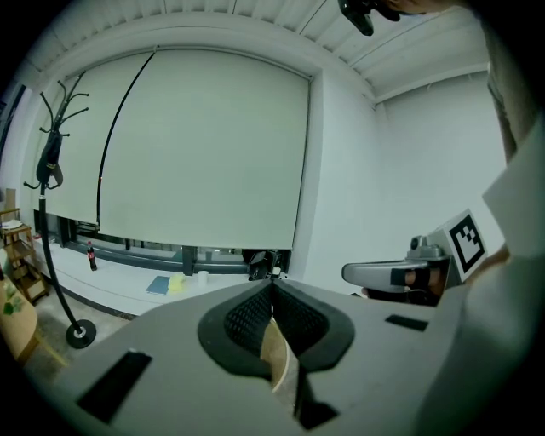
Of the surface at (315, 291) and the surface at (248, 131), the more distant from the viewpoint is the surface at (248, 131).
From where the picture was taken, the surface at (167, 192) is about 75.5 cm away.
The straight-line distance between the surface at (167, 192) and the surface at (199, 249) is 63.1 cm.
Between the surface at (354, 178) and the surface at (197, 174), the greater distance from the camera belongs to the surface at (354, 178).
The surface at (199, 249) has a depth from the camera of 114.8 cm.
Measured from the camera, the surface at (226, 297) is 7.3 cm away.
The surface at (248, 131) and the surface at (354, 178) sit about 105.0 cm from each other.
From the surface at (197, 174) to the surface at (226, 297) it is 96.6 cm.
